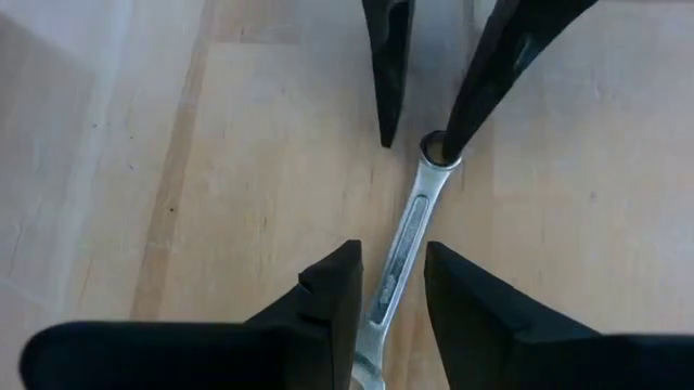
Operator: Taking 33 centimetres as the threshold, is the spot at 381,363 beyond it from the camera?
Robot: no
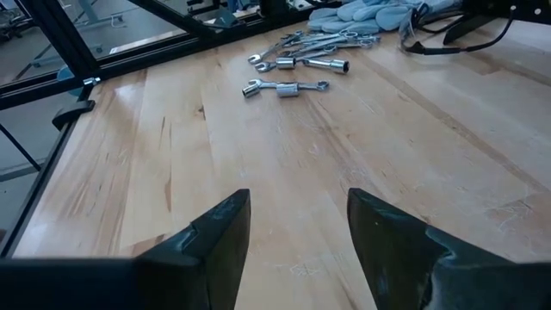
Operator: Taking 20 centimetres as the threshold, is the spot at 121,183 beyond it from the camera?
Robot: yes
